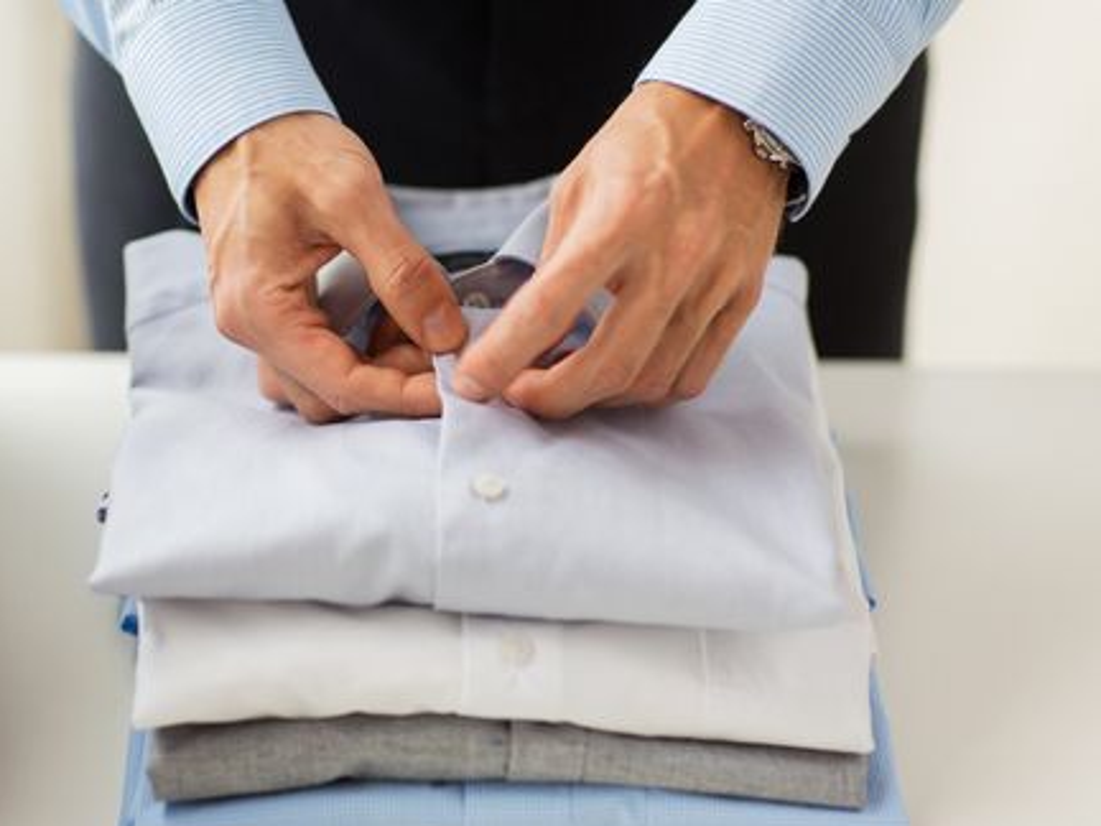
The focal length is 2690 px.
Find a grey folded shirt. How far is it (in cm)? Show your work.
Pixel: (485, 760)
Edges: (149, 750), (867, 771)
Size in pixels = √((867 - 149)² + (771 - 750)²) = 718 px
Actual size ≈ 26.6 cm
Distance from the camera = focal length × actual size / size in pixels = 2690 × 26.6 / 718 = 99.7 cm
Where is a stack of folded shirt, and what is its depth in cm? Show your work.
Pixel: (485, 590)
Edges: (103, 536), (867, 643)
Size in pixels = √((867 - 103)² + (643 - 536)²) = 771 px
Actual size ≈ 28.5 cm
Distance from the camera = focal length × actual size / size in pixels = 2690 × 28.5 / 771 = 99.4 cm
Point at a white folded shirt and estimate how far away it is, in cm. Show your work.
Pixel: (475, 475)
Edges: (123, 444), (842, 506)
Size in pixels = √((842 - 123)² + (506 - 444)²) = 722 px
Actual size ≈ 26.4 cm
Distance from the camera = focal length × actual size / size in pixels = 2690 × 26.4 / 722 = 98.4 cm
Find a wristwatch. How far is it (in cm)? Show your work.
Pixel: (778, 159)
Edges: (748, 118), (804, 200)
Size in pixels = √((804 - 748)² + (200 - 118)²) = 99 px
Actual size ≈ 3.8 cm
Distance from the camera = focal length × actual size / size in pixels = 2690 × 3.8 / 99 = 103.3 cm
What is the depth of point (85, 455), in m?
1.22
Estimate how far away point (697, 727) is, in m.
0.99
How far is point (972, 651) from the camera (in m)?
1.10
